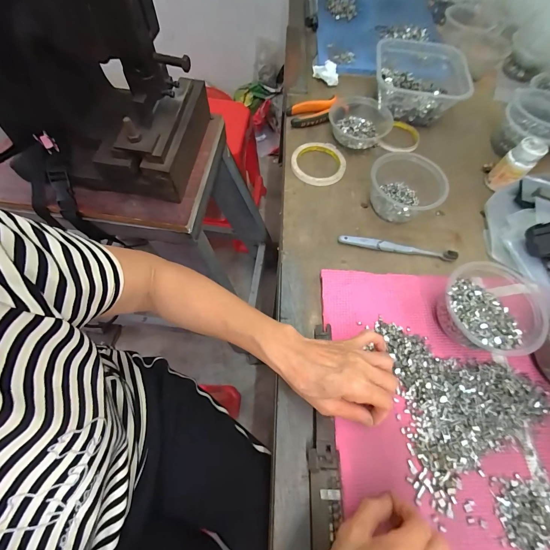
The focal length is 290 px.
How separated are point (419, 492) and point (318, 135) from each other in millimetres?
567

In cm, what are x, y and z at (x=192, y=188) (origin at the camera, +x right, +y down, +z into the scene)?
(-15.1, -15.9, 52.3)

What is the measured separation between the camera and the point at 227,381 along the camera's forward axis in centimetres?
103.8

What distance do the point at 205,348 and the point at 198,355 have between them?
4.1cm

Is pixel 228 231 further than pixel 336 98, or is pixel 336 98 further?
pixel 228 231

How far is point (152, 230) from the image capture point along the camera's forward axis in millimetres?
521

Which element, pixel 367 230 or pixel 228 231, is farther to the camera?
pixel 228 231

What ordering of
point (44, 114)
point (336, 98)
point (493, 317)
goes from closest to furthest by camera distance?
point (493, 317) < point (44, 114) < point (336, 98)

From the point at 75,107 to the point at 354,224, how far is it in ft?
1.529

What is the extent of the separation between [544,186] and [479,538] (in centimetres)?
52.9

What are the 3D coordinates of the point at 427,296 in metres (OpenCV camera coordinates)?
(0.217, 0.031, 0.409)

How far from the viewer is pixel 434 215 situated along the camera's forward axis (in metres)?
0.489

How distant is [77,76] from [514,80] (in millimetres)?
877

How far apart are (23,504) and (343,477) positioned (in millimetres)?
283

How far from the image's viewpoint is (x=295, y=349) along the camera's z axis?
1.017ft

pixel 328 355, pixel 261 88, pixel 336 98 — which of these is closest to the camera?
pixel 328 355

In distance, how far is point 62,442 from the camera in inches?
8.62

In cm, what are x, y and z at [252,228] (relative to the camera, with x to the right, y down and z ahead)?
(-7.7, -16.2, 99.2)

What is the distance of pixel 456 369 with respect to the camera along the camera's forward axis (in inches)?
14.24

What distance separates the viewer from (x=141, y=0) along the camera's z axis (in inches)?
14.06

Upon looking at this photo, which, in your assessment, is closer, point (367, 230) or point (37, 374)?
point (37, 374)

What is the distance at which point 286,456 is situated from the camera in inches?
12.82

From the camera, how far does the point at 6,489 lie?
0.196m
